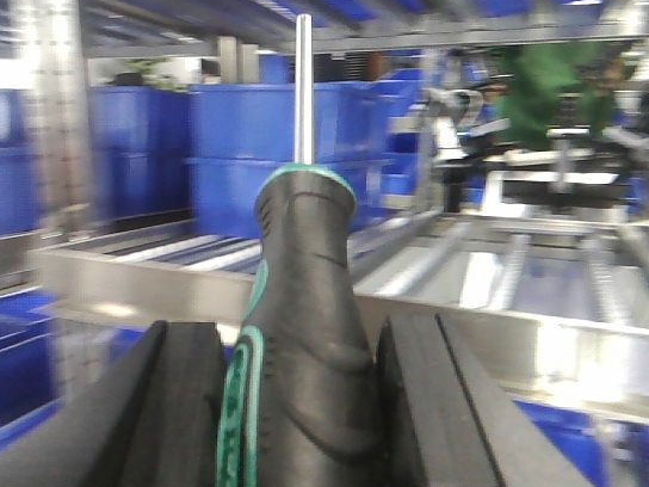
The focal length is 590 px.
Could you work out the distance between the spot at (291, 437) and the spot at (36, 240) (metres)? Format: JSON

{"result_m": 1.116}

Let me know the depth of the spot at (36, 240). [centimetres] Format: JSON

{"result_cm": 106.9}

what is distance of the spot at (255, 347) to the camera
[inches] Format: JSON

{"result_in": 3.7}

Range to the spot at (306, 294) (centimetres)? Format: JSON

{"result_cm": 10.3}

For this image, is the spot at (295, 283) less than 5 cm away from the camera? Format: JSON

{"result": false}

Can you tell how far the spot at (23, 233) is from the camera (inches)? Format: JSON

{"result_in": 41.8}

